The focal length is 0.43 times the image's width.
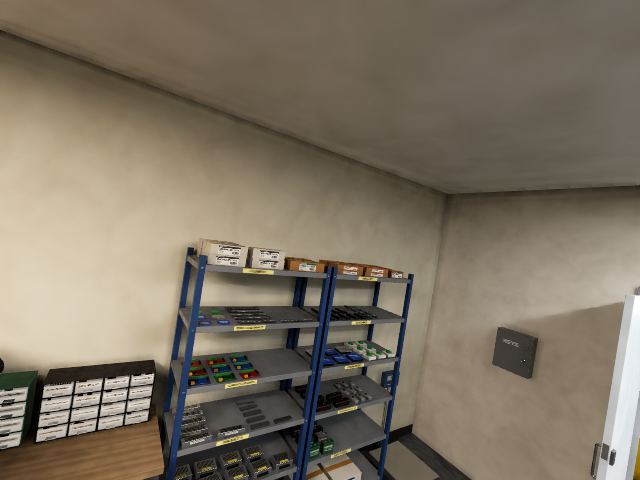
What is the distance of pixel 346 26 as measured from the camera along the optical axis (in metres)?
1.035

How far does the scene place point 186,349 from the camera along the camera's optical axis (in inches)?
62.79

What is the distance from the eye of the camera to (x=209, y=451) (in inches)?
82.64

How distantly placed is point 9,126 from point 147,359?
57.89 inches

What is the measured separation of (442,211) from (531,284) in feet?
3.899

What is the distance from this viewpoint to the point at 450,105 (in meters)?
1.462

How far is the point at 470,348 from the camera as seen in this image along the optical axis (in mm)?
3056

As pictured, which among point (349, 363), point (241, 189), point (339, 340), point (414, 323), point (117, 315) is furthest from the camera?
point (414, 323)

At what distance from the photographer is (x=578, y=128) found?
1.494 meters

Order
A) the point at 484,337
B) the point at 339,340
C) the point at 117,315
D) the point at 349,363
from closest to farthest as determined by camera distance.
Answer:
the point at 117,315, the point at 349,363, the point at 339,340, the point at 484,337

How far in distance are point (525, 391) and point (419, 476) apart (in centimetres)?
125.5

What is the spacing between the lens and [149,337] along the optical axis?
6.155ft

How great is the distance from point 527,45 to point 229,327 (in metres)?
1.860

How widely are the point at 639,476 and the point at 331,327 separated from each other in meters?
3.943

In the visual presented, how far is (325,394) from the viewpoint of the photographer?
244.7 centimetres

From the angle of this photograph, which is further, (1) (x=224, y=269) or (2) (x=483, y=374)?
(2) (x=483, y=374)

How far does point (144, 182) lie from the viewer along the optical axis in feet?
5.856

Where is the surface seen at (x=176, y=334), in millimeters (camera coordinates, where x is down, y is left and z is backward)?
(622, 944, -1916)

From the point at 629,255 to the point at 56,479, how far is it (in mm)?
3732

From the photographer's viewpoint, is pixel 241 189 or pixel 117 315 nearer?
pixel 117 315

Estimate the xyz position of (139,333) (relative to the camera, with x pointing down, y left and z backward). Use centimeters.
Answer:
(59.2, 114.3, -184.3)

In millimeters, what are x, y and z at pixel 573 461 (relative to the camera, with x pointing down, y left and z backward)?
(1749, -2002, -2299)

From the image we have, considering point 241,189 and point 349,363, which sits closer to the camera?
point 241,189
